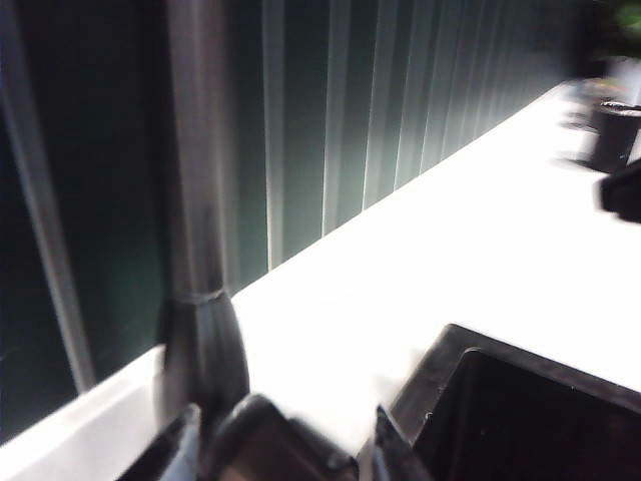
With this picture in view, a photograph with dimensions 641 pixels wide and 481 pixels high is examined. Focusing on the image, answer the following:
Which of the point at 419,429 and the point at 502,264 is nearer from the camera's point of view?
the point at 419,429

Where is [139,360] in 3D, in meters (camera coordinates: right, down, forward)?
(-0.110, 0.069, 0.266)

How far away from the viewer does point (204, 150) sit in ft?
0.485

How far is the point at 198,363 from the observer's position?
0.583 ft

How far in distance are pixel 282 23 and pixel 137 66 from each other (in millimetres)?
111

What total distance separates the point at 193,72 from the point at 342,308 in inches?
12.13

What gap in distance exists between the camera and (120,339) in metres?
0.251

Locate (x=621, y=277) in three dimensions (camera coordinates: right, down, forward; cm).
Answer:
(31.3, 3.8, 49.0)

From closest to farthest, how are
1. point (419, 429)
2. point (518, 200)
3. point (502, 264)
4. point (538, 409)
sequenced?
1. point (419, 429)
2. point (538, 409)
3. point (502, 264)
4. point (518, 200)

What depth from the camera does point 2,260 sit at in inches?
7.34

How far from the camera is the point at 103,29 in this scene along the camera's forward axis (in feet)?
0.640

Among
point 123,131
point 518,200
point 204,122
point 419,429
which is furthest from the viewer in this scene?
point 518,200

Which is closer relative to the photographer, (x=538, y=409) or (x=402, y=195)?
(x=538, y=409)

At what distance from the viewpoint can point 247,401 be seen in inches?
4.45

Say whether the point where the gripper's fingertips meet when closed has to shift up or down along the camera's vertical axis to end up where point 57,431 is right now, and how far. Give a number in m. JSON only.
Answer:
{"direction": "down", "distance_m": 0.055}

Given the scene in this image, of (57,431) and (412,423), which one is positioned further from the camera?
(412,423)

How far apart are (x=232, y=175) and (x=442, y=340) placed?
0.213m

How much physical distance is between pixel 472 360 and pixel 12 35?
0.348 meters

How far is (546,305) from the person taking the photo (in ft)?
1.434

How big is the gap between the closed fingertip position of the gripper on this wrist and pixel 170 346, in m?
0.097

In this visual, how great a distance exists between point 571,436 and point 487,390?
66mm

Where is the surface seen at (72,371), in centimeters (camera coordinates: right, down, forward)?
(-12.9, 6.5, 23.0)

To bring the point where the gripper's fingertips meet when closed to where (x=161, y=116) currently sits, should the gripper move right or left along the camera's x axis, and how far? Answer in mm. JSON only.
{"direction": "left", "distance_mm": 43}

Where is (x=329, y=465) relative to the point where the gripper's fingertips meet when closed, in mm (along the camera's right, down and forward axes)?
(9, 42, 68)

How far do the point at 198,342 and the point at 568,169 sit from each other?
0.828 meters

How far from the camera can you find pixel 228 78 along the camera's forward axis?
265mm

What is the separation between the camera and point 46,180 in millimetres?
193
